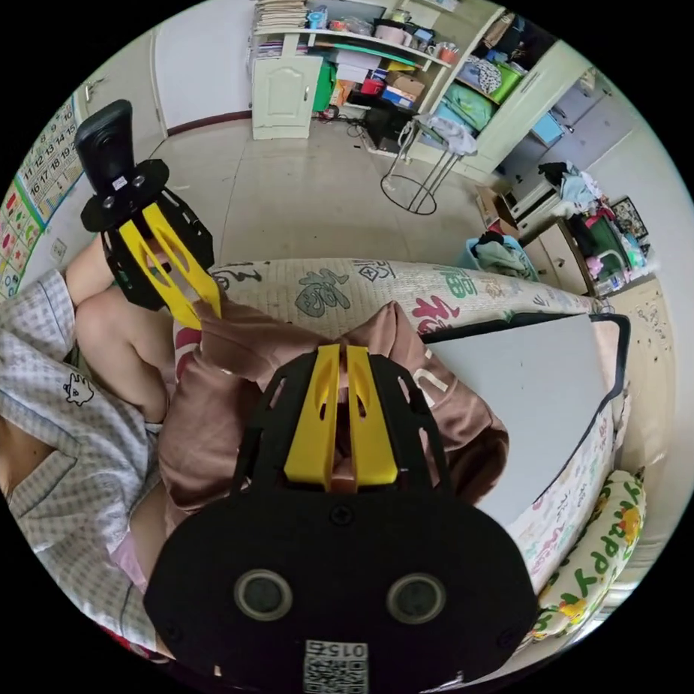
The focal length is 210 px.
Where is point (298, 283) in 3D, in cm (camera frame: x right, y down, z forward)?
(-7.1, -9.3, 29.6)

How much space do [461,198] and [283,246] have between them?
162.5cm

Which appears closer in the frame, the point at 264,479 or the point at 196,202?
the point at 264,479

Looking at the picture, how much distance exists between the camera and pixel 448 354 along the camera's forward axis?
12.45 inches

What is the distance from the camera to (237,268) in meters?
0.29

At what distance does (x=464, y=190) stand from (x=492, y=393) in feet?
6.93

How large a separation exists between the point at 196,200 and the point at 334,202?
0.83 metres

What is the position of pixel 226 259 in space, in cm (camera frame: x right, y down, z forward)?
(-54.1, -39.9, 81.9)

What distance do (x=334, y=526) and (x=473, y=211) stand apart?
2.12 m

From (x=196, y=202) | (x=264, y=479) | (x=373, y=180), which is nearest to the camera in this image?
(x=264, y=479)

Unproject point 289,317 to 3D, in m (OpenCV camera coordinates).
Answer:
(-0.074, -0.038, 0.268)

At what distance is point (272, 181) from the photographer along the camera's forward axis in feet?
3.29

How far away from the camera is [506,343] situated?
0.36 m

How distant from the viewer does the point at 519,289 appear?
1.617 ft

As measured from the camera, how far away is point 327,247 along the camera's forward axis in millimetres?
950

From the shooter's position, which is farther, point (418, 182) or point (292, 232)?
point (418, 182)

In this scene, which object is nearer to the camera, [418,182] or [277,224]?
[277,224]

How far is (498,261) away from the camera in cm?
77.6

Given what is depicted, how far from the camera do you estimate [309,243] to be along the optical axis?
36.82 inches

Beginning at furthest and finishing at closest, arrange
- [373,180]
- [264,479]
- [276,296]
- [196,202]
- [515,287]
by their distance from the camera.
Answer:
1. [373,180]
2. [196,202]
3. [515,287]
4. [276,296]
5. [264,479]

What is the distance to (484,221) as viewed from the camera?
4.600ft

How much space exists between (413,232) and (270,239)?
809 mm

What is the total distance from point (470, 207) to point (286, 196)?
151.8 cm
